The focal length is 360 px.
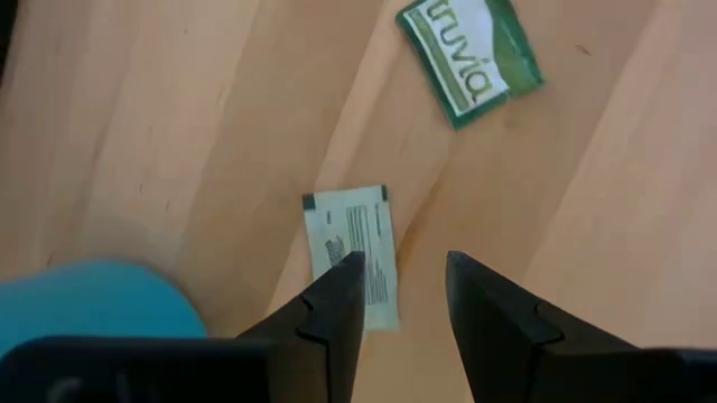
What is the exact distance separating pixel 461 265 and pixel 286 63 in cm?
10.4

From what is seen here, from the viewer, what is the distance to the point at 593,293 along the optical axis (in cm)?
14.1

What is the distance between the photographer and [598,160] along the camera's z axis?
13.6 cm

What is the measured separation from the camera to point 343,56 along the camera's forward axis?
142mm

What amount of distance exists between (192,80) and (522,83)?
0.131 meters

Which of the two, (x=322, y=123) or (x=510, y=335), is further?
(x=322, y=123)

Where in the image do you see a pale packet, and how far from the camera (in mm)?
(379, 233), 146 mm

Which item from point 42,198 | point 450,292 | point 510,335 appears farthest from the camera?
point 42,198

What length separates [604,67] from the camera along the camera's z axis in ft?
0.435

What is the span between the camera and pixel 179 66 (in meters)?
0.149

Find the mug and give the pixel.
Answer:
(96, 301)

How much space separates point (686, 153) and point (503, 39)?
0.080 meters

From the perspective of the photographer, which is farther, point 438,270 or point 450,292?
point 438,270

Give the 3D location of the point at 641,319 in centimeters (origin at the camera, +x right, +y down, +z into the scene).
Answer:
(10.9, 4.5, 14.0)

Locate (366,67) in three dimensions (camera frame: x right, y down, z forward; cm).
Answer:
(0.2, -5.4, 14.1)

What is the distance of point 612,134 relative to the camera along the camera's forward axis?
0.135 meters

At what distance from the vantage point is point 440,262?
145 mm

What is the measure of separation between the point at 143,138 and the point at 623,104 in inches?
7.50

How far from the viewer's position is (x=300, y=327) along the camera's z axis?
0.062 m
